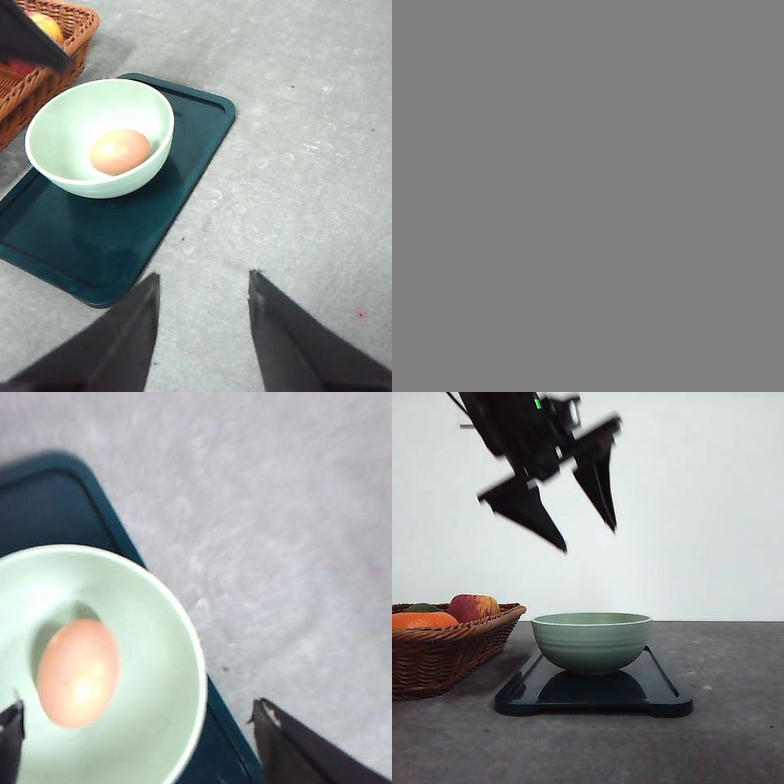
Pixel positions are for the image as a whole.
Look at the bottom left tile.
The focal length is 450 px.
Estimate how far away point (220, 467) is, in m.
0.338
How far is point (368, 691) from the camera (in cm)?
33.5
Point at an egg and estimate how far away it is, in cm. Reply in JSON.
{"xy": [77, 673], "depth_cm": 25.5}
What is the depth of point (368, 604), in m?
0.352
